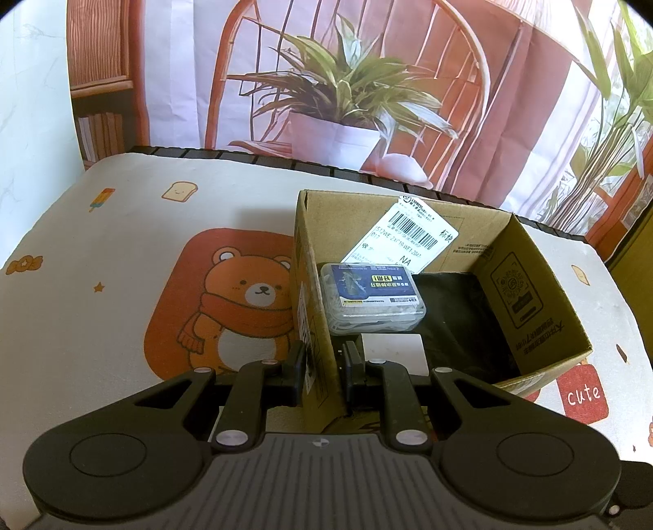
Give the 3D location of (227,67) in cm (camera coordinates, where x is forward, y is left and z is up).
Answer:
(34.8, 13.9, 29.8)

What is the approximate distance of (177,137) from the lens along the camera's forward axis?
1.412ft

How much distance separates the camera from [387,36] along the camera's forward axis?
0.302 metres

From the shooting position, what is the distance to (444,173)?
0.453m

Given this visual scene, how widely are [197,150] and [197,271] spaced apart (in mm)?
280

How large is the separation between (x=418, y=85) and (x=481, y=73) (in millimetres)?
99

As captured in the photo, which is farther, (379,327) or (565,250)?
(565,250)

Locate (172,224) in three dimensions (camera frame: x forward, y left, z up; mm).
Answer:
(304, 168, 56)

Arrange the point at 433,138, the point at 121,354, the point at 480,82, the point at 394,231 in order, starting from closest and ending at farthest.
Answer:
the point at 121,354 < the point at 394,231 < the point at 480,82 < the point at 433,138

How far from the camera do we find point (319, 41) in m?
0.318

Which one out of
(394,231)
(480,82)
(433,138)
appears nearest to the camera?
(394,231)

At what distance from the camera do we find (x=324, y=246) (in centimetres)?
25.6

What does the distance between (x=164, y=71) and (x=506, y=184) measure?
23.30 inches

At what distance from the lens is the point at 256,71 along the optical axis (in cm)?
35.5

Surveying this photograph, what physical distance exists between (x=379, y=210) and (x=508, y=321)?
0.550ft

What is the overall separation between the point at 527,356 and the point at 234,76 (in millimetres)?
499

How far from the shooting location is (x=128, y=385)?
0.599 ft

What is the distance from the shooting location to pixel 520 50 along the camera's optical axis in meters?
0.270

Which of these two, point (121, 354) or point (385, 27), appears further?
point (385, 27)

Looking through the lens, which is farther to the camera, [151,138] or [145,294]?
[151,138]

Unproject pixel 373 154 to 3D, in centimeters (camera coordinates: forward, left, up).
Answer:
(44.3, -7.6, 18.7)

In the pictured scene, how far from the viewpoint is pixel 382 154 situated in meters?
0.441

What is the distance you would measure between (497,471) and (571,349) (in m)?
0.216
